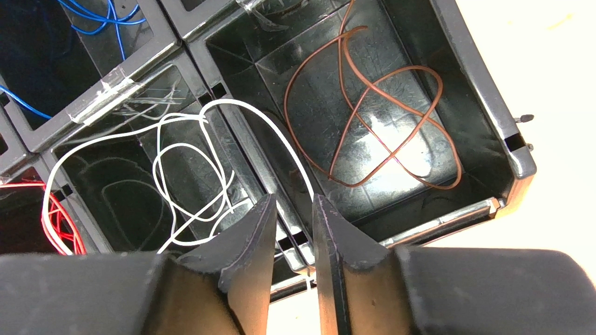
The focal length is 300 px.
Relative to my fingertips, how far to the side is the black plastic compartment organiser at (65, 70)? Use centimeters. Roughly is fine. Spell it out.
Left eighteen centimetres
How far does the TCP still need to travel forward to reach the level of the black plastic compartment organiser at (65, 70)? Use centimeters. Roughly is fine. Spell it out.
Twelve centimetres
